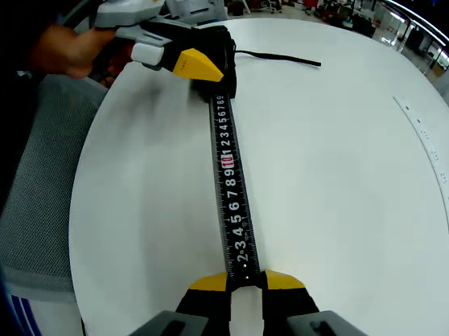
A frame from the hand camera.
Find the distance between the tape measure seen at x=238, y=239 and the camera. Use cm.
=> 11.4 cm from the camera.
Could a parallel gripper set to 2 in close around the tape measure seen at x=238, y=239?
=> yes
